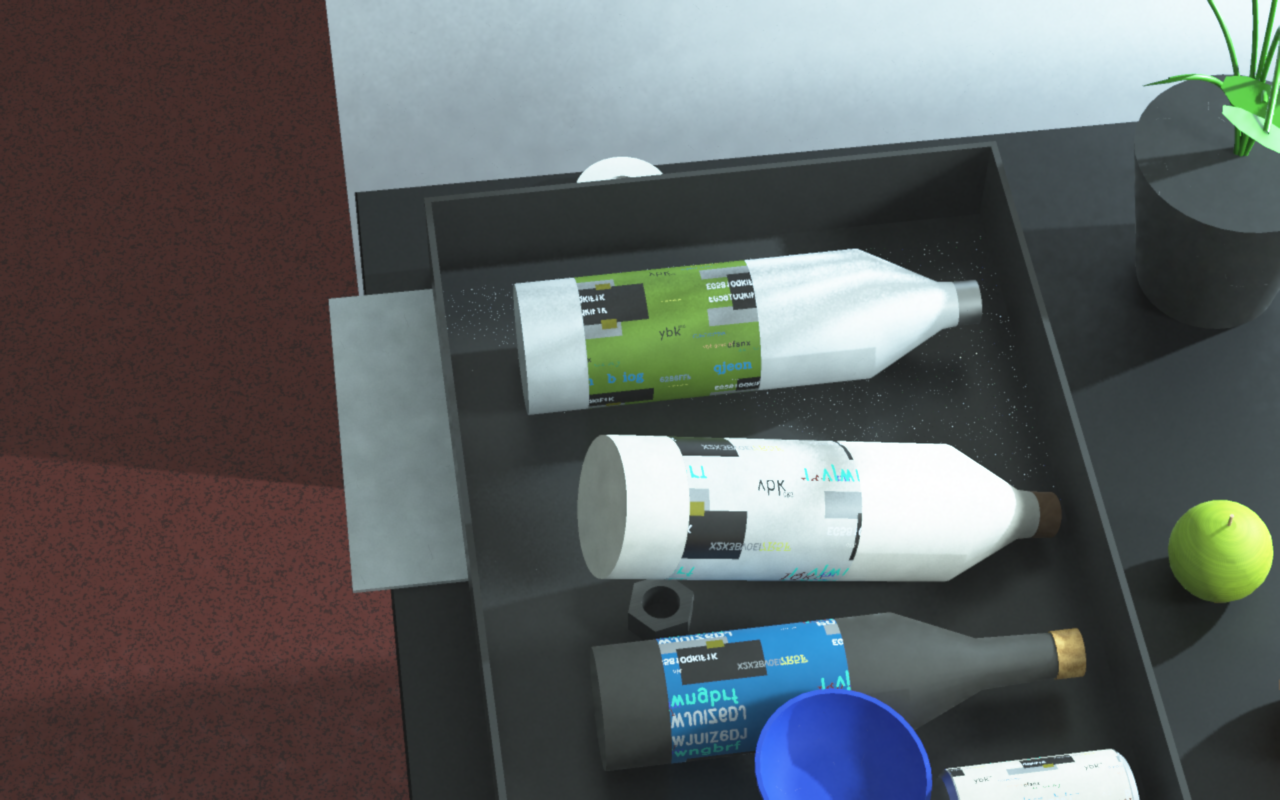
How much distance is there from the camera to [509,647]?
1.718 m

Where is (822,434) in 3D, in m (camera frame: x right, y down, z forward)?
(0.123, 0.023, 1.822)

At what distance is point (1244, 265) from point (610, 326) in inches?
16.80

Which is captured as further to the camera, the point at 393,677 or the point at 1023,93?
the point at 393,677

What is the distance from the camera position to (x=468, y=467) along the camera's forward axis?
1802mm

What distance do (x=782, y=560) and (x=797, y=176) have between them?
0.337 metres

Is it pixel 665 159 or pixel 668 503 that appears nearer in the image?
pixel 668 503

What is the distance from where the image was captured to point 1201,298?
185.1 centimetres

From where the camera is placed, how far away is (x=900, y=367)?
6.091 feet

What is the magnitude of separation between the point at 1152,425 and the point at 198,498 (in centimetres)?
119.5

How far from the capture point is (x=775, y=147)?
239.1 cm

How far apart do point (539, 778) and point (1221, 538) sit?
0.455 m

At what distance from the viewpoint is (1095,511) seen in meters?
1.707

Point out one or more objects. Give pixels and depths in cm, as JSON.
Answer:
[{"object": "nut", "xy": [656, 595], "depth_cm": 173.2}]

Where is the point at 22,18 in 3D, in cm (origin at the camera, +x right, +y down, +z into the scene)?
(-71.4, -44.1, 312.5)

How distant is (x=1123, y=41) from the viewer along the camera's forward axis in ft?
7.677

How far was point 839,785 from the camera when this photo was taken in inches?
63.53

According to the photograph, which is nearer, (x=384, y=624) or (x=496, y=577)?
(x=496, y=577)
